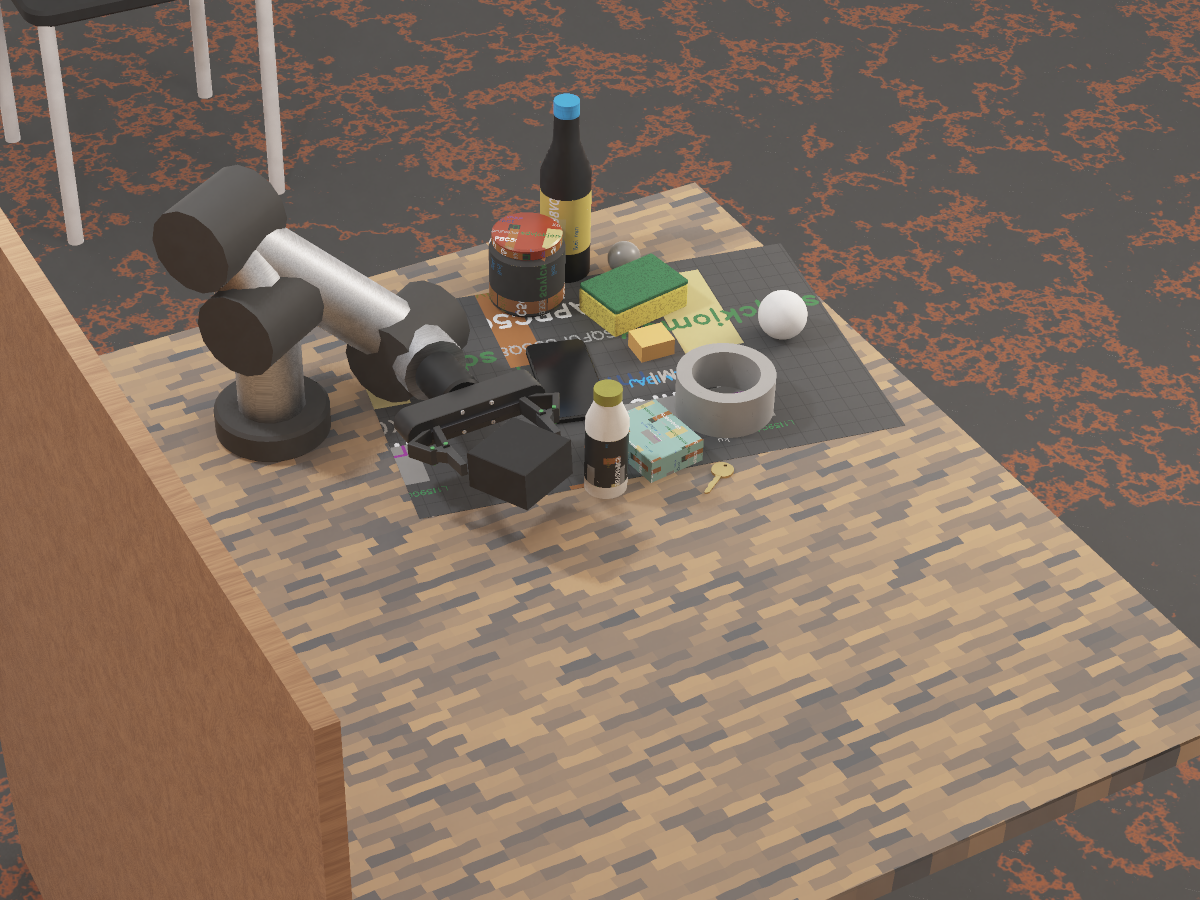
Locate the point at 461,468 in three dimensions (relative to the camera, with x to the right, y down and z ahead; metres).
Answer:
(-0.140, 0.019, 2.418)

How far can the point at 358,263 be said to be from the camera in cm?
419.0

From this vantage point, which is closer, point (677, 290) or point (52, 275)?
point (677, 290)

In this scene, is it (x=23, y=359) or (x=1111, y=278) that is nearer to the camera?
(x=23, y=359)

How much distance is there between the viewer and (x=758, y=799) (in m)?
2.194

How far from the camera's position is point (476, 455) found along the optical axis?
94.60 inches

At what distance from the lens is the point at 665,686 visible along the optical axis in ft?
7.568

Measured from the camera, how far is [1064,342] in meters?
4.049

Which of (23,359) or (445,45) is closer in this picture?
(23,359)

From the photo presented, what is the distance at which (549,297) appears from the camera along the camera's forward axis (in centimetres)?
276.3

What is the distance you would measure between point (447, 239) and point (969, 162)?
100.8 cm

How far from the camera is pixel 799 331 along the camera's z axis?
2.734 metres

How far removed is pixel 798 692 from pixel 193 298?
2060mm

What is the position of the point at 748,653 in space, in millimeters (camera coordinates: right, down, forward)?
(146, 199, 2345)

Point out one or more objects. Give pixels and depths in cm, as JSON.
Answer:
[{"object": "ball", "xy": [622, 254], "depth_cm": 282.2}]

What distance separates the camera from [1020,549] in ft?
8.120

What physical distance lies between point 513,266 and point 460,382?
10.34 inches

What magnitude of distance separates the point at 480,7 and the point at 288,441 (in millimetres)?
2547
